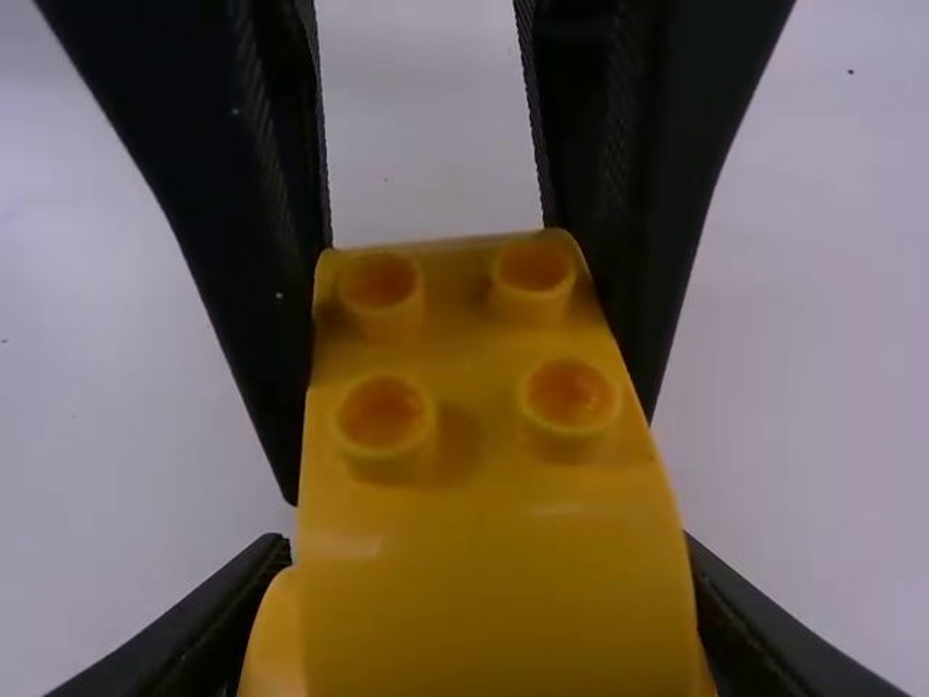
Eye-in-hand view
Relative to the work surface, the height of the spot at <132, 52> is 8.5 centimetres.
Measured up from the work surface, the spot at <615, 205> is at 7.0 centimetres.
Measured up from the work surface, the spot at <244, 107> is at 8.1 centimetres.
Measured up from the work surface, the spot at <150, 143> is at 7.9 centimetres.
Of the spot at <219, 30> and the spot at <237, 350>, the spot at <219, 30> is higher.
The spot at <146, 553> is 0.0 centimetres above the work surface.
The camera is 10.6 centimetres above the work surface.
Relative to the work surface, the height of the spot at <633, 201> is 7.1 centimetres.
